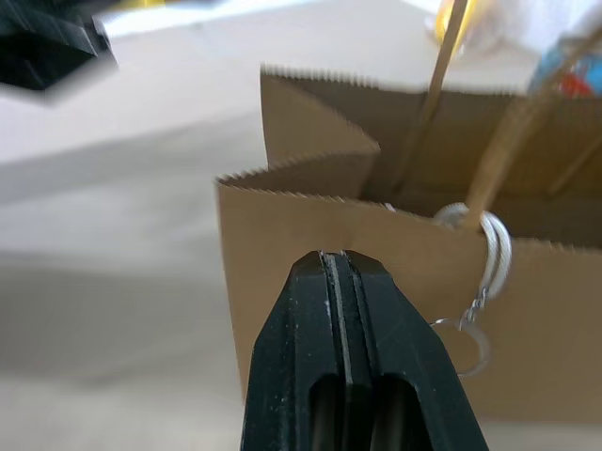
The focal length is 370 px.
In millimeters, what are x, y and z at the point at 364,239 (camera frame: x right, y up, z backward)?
(19, -4, -103)

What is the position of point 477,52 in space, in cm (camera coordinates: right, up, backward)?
(24.0, 23.0, -48.7)

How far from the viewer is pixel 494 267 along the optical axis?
103mm

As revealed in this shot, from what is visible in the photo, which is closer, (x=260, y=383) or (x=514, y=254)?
(x=260, y=383)

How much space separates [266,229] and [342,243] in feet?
0.072

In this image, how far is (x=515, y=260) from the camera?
102mm

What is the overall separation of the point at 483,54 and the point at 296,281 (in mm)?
533

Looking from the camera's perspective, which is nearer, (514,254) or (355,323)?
(355,323)

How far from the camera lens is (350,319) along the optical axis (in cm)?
6.5

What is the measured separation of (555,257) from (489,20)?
0.567 meters

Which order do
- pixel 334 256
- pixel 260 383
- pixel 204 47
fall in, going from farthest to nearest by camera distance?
1. pixel 204 47
2. pixel 334 256
3. pixel 260 383

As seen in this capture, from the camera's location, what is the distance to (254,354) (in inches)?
2.42

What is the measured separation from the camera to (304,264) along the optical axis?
3.16 inches

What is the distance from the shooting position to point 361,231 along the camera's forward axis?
10.2 cm

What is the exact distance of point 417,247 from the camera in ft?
0.335

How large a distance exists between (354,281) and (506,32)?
600mm

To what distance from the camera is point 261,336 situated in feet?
0.211

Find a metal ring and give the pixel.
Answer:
(483,349)
